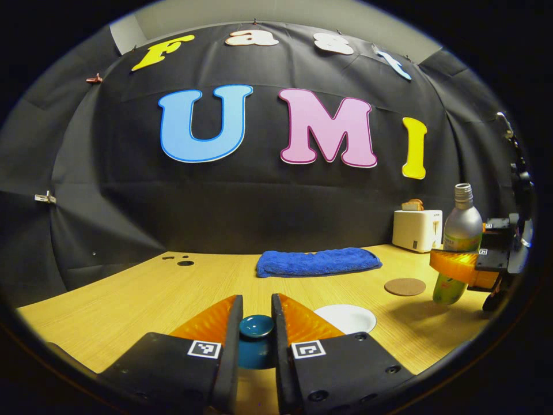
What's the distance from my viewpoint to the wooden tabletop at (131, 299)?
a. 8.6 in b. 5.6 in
a.
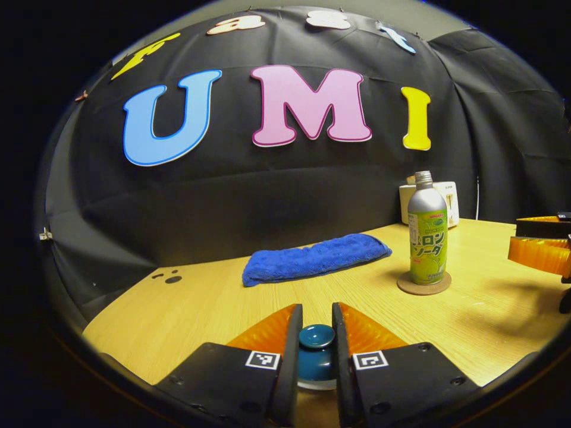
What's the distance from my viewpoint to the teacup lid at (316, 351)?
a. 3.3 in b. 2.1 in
a.
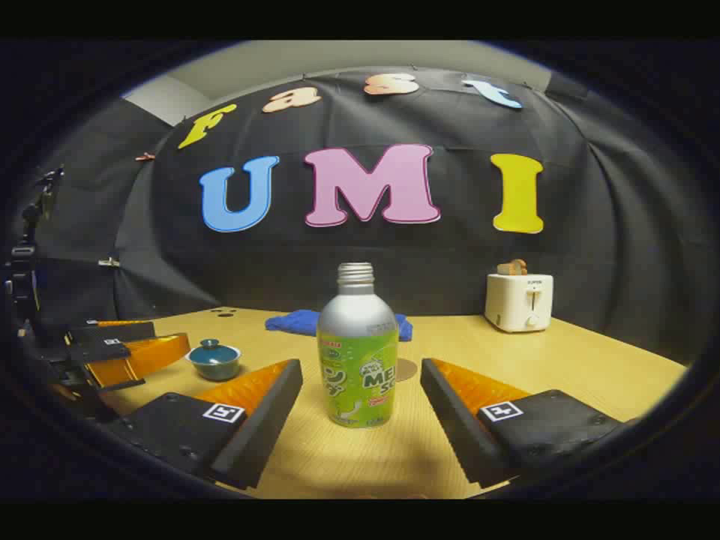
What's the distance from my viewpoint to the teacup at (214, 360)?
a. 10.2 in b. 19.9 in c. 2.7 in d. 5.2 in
a.
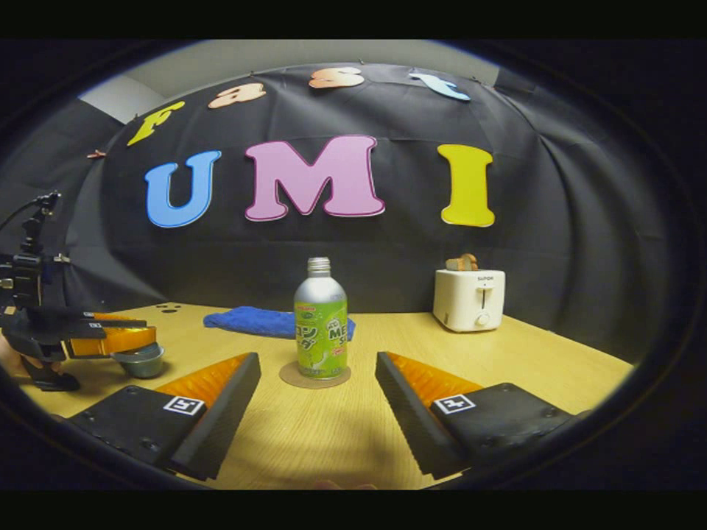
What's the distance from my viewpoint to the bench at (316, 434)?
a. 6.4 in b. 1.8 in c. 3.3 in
a.
